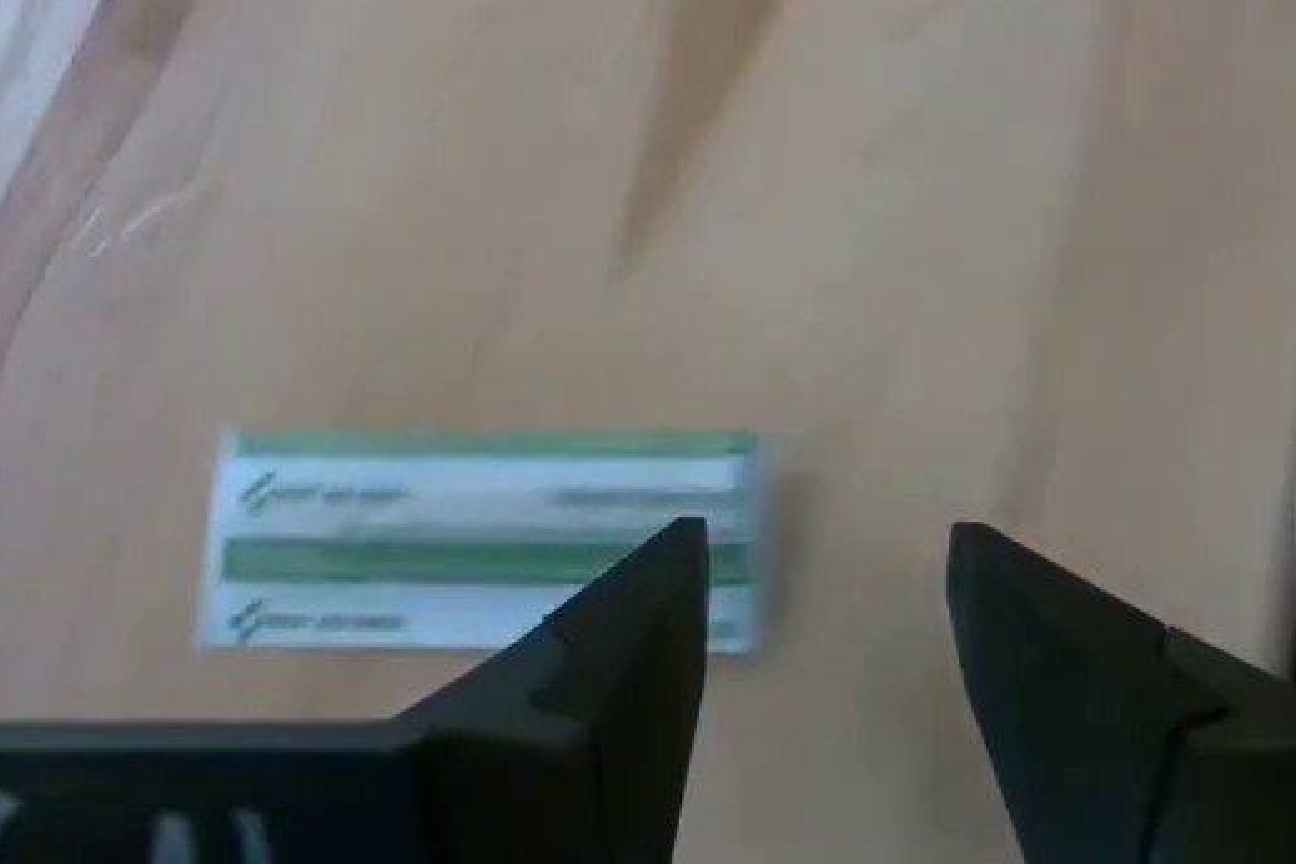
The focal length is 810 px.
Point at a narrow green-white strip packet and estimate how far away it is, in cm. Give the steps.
Pixel: (410, 540)
Edges: (209, 538), (765, 542)
Apparent size = √((765 − 209)² + (542 − 538)²) = 556 px
True size ≈ 9.0 cm
Distance = focal length × true size / apparent size = 810 × 9.0 / 556 = 13.1 cm
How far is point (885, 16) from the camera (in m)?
0.151
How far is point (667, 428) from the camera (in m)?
0.138
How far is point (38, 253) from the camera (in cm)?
13.4
